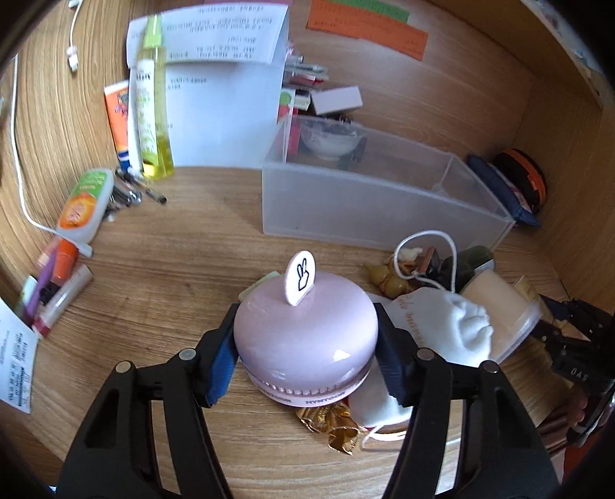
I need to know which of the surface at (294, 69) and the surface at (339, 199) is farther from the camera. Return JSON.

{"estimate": "surface at (294, 69)"}

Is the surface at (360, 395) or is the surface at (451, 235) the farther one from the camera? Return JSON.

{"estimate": "surface at (451, 235)"}

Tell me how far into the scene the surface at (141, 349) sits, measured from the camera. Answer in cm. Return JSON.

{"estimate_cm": 11.8}

